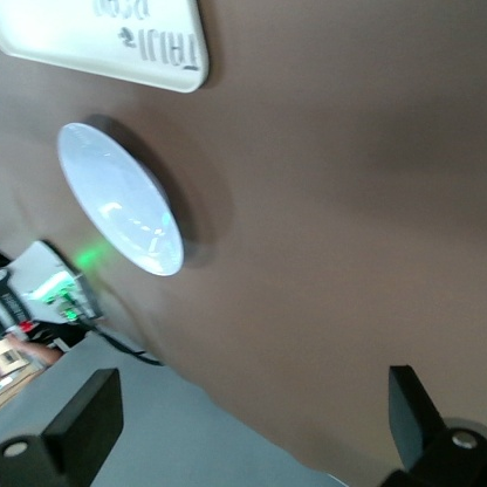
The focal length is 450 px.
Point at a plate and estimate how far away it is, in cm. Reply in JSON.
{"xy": [121, 197], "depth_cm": 59.7}
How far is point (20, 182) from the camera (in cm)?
88.4
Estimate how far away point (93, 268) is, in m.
0.90
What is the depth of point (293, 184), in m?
0.39
